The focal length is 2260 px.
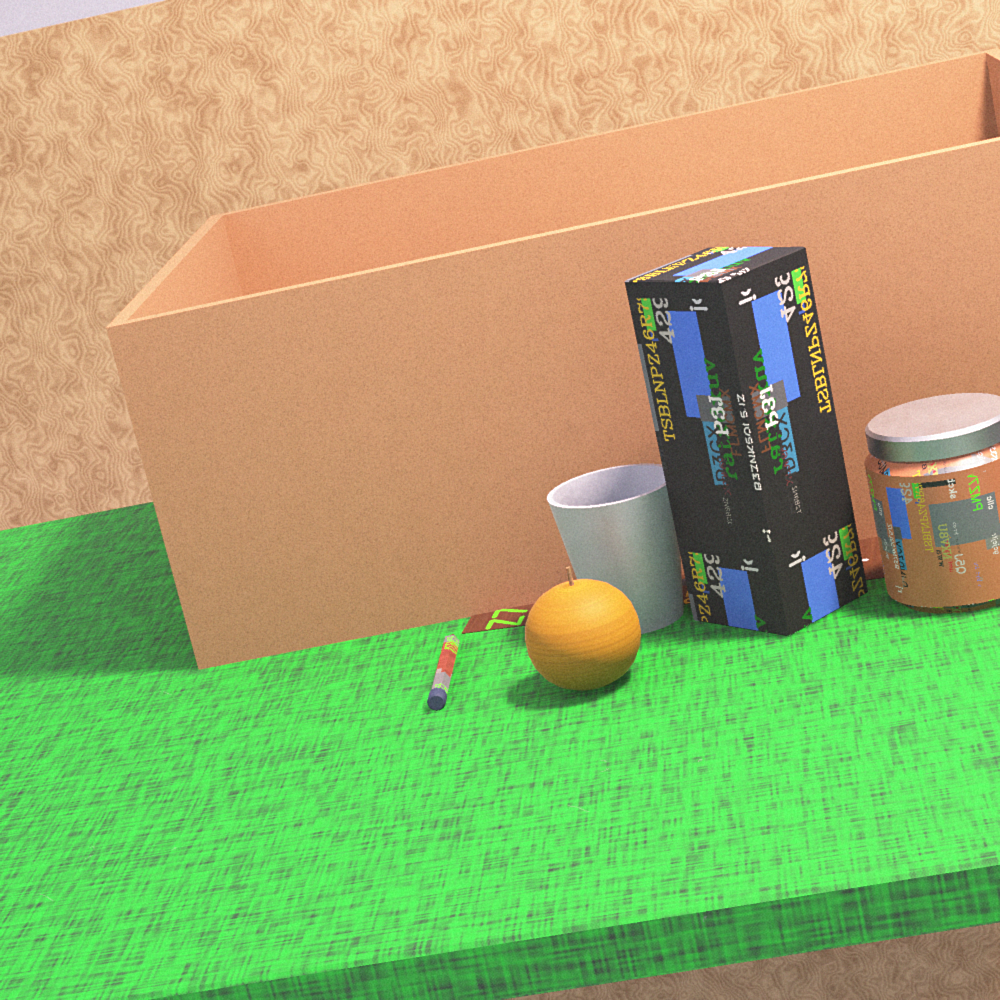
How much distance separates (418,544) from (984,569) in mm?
350

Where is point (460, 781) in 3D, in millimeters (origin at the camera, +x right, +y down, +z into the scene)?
(-20, 142, 1138)

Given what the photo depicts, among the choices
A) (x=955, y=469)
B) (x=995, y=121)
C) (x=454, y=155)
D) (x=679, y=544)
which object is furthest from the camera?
(x=454, y=155)

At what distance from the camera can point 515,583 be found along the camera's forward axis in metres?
1.372

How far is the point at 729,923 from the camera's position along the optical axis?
954 mm

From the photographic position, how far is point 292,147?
1.956 meters

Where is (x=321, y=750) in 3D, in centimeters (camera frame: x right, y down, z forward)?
(-9.6, 13.5, 122.0)

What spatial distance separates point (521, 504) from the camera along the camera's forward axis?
1358 millimetres

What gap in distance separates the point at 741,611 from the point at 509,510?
0.578 ft

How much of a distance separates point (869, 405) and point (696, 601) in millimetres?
165

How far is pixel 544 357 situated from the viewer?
1.332 meters

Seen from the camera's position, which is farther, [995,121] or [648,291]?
[995,121]

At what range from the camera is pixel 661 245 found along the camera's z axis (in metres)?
1.310

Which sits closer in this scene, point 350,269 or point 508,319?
point 508,319

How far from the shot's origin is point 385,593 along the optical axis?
137.7cm

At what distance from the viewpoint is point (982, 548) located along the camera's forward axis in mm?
1193

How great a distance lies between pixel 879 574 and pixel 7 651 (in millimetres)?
596
